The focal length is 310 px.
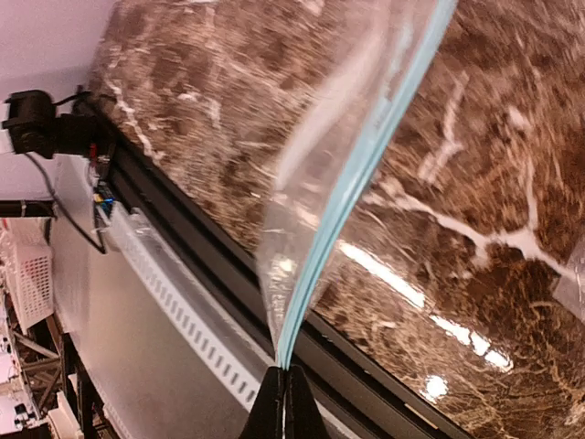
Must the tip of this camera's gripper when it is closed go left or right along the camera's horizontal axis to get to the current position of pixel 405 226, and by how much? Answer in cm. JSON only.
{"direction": "right", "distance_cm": 7.0}

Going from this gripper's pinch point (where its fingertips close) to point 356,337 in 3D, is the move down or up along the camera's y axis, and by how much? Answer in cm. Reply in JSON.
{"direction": "down", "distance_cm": 2.4}

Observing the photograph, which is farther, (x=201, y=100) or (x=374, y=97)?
(x=201, y=100)

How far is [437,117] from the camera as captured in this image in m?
0.16

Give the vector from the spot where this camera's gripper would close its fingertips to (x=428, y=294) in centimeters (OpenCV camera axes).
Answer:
(8.2, -0.9, 7.0)

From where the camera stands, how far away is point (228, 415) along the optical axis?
260 millimetres

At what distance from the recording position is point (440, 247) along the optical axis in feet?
0.52

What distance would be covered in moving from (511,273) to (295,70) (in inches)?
7.64

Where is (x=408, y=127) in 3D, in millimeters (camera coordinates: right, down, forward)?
(73, -54, 169)

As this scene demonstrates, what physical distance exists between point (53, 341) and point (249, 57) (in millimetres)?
4001

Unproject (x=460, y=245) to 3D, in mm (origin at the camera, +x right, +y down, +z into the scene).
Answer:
(97, 14, 153)

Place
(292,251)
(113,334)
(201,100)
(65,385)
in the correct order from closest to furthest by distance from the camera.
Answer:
1. (292,251)
2. (201,100)
3. (113,334)
4. (65,385)

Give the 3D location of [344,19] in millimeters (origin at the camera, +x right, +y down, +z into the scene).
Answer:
(43, -141, 188)

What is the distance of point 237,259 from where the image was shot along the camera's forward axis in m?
0.25

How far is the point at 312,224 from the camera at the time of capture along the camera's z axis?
20.5cm

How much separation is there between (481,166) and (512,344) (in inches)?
3.96

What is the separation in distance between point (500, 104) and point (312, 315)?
0.18m

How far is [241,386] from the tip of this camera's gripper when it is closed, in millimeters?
184

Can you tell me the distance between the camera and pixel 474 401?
0.14 metres

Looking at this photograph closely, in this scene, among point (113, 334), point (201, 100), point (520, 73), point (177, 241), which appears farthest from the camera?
point (113, 334)

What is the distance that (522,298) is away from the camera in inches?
5.17

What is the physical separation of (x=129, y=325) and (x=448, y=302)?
37.6 cm

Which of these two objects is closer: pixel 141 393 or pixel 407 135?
pixel 407 135

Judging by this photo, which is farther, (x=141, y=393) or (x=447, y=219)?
(x=141, y=393)

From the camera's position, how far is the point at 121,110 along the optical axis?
0.38 metres

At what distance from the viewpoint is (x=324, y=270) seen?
203 millimetres

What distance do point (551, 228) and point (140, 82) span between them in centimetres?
43.4
